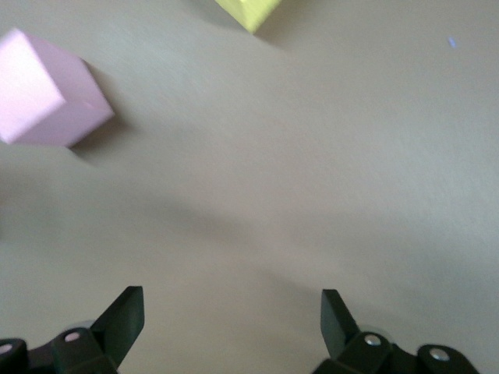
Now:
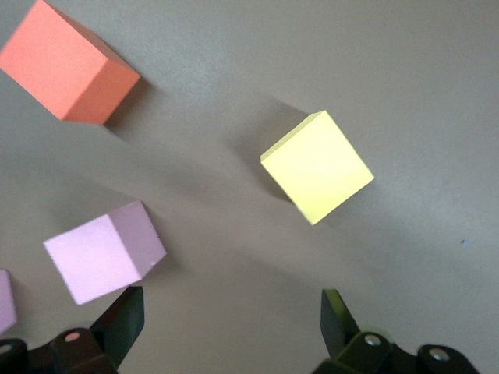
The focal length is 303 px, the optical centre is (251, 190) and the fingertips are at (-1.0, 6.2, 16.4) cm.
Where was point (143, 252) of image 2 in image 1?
[72, 84]
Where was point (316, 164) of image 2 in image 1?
out of view
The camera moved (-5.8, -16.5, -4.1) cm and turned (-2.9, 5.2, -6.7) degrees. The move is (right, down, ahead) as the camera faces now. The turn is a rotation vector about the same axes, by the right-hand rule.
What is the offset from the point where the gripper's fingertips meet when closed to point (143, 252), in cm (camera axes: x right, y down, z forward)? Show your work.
Same point in image 1: (72, 84)
Lens distortion: small
Without the rotation = (72, 84) rotated by (2.9, -5.2, 6.7) degrees = (44, 36)
Parallax in y = 36 - 252 = -216 px
Pixels from centre = 36 - 190 = -154 px
Depth = (focal length * move down - pixels from centre * move ahead) / parallax = (303 * (-16.5) - (-154) * (-4.1)) / (-216) = (-4999.5 - 631.4) / (-216) = -5630.9 / (-216) = 26.1 cm
Right of the camera = (x - centre x) * depth / focal length = (143 - 251) * 26.1 / 303 = -9.3 cm
Down from the camera = (y - centre y) * depth / focal length = (252 - 190) * 26.1 / 303 = 5.3 cm
Offset = (right, down, depth) - fingertips = (-9.3, 5.3, 26.1) - (-1.0, 6.2, 16.4) = (-8.3, -0.9, 9.7) cm
If I closed now, would that point be between the fingertips? no
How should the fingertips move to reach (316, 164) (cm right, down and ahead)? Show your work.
Same point in image 1: out of view, so can't triangulate
Depth by eye: about 22.4 cm
Right of the camera = (x - centre x) * depth / focal length = (316 - 251) * 22.4 / 303 = 4.8 cm
Down from the camera = (y - centre y) * depth / focal length = (164 - 190) * 22.4 / 303 = -1.9 cm
Offset = (right, down, depth) - fingertips = (4.8, -1.9, 22.4) - (-1.0, 6.2, 16.4) = (5.8, -8.1, 6.0) cm
If I closed now, would that point be between the fingertips? no
